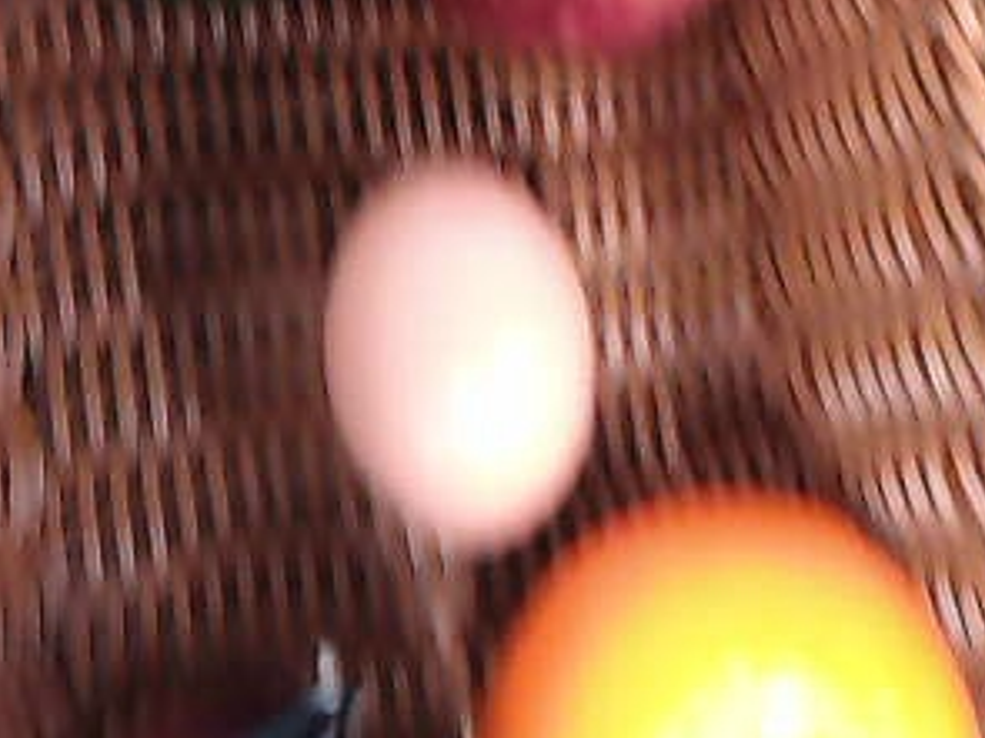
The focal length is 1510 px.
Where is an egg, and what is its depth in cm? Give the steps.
Position in the image: (459, 335)
Endpoints: (459, 161), (459, 545)
Span in the image = 545 - 161 = 384 px
Physical span: about 6.2 cm
Distance from the camera = focal length * physical span / span in the image = 1510 * 6.2 / 384 = 24.4 cm
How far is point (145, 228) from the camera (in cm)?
26.4
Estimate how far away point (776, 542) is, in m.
0.229
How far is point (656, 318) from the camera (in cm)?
28.2
